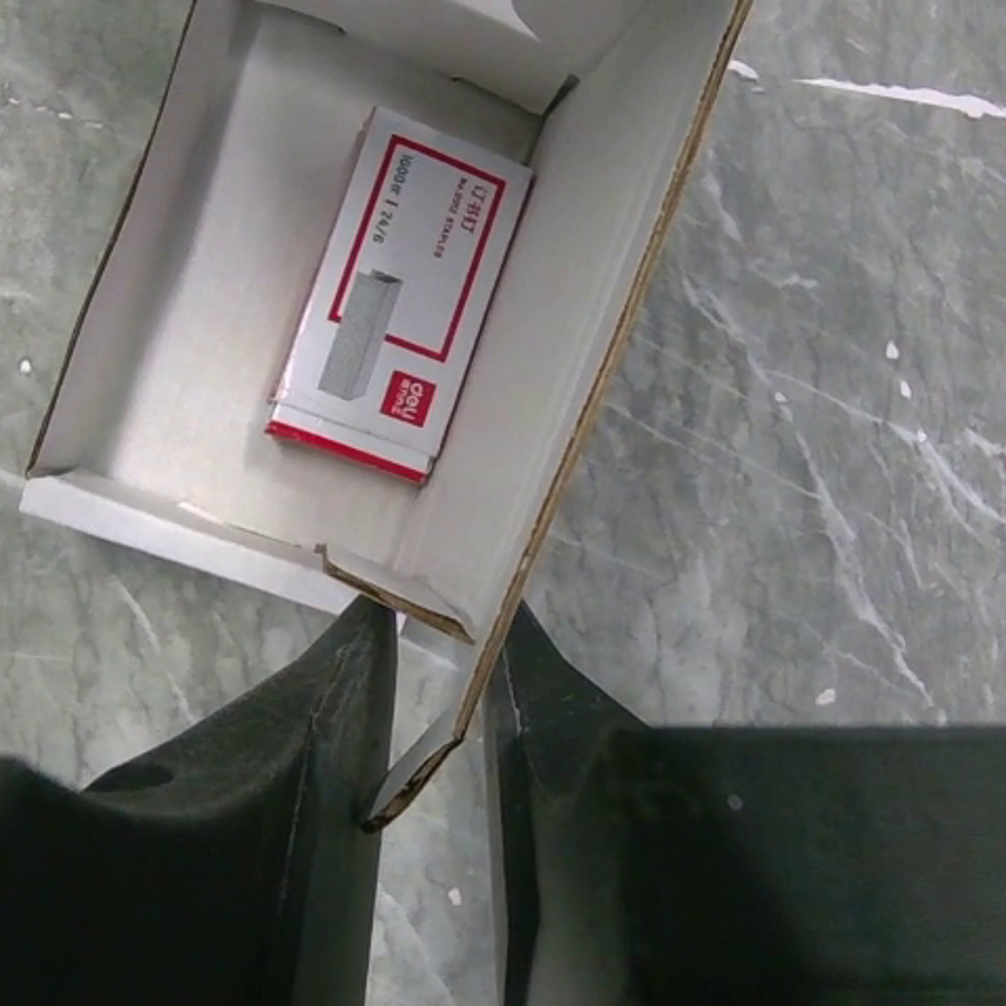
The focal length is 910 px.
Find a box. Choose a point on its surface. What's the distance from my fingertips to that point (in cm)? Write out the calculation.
Where the fingertips would meet: at (440, 613), depth ≈ 14.9 cm
Box: at (436, 193), depth ≈ 19.9 cm
Ahead = object depth - fingertip depth = 19.9 - 14.9 = 5.0 cm
Right of the fingertips ≈ -0.3 cm
Down from the fingertips ≈ -8.5 cm
Distance = √(ahead² + right² + down²) = √(5.0² + (-0.3)² + (-8.5)²) = 9.9 cm
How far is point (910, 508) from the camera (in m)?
0.243
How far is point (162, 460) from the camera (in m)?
0.204
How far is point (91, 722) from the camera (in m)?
0.202
